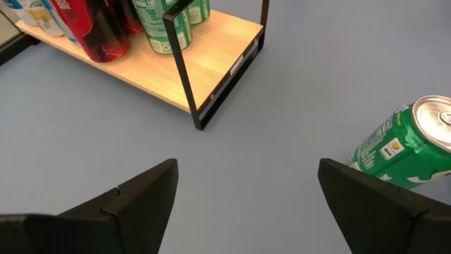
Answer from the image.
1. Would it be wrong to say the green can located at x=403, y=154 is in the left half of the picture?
yes
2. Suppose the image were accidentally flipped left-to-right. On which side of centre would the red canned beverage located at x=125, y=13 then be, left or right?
right
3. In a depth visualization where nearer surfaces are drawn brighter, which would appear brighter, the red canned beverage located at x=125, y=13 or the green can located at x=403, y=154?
the green can
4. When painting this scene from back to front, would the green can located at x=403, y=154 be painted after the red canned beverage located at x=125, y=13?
yes
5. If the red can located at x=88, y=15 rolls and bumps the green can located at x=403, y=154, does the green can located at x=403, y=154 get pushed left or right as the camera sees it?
right
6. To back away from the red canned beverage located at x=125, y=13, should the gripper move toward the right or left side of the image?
right
